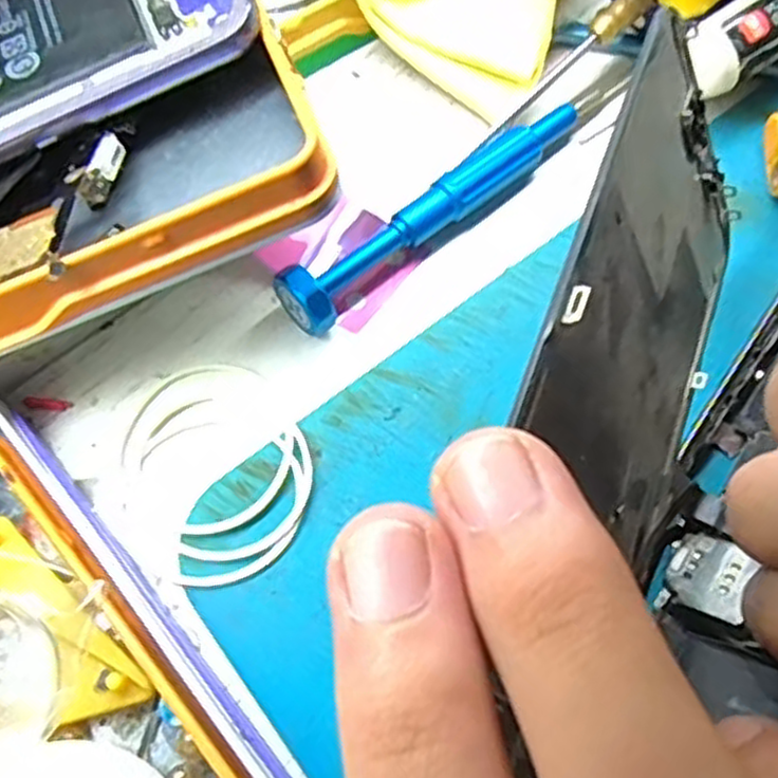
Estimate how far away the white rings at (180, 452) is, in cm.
17.1
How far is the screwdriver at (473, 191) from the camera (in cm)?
19.4
